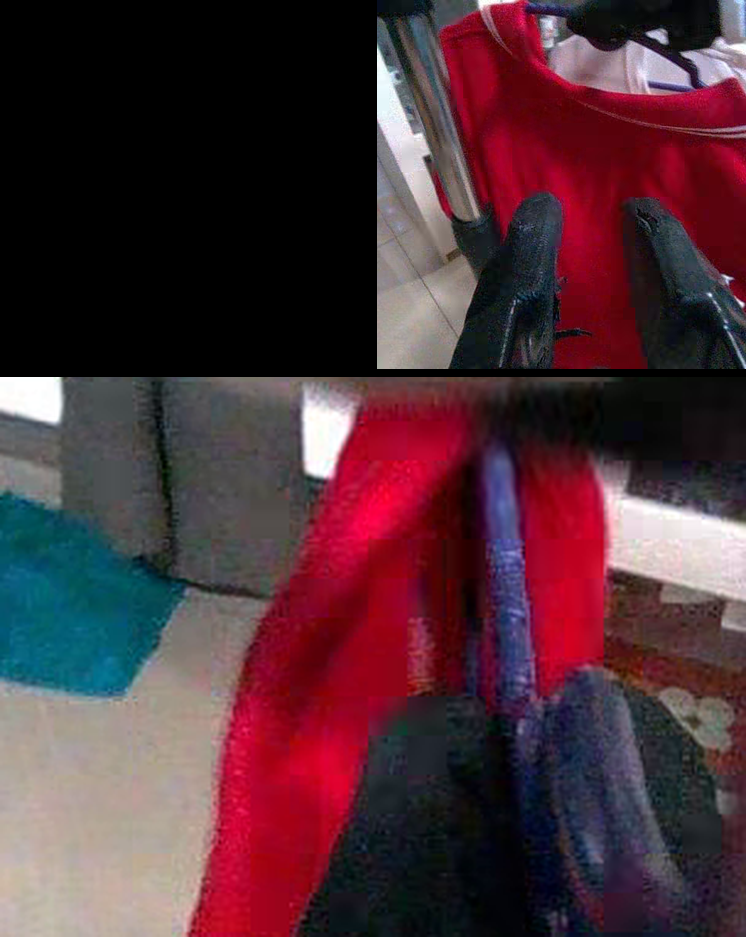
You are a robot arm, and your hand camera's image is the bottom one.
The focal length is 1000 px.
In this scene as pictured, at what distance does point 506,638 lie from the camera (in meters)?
0.097

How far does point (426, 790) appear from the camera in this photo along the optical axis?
70 millimetres

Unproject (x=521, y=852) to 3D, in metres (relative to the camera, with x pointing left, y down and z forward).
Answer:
(-0.011, 0.014, 0.071)

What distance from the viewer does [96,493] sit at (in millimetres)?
1089

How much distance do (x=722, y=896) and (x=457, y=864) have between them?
0.064 ft

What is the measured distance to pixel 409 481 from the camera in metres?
0.112

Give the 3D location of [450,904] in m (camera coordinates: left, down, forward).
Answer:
(-0.005, 0.016, 0.063)

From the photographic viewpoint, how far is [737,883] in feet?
0.225

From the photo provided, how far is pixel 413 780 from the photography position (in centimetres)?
7.2

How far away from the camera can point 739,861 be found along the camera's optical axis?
0.226 ft

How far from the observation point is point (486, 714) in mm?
84

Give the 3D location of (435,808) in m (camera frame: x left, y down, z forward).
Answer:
(-0.004, 0.010, 0.069)

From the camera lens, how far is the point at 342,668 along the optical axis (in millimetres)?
115
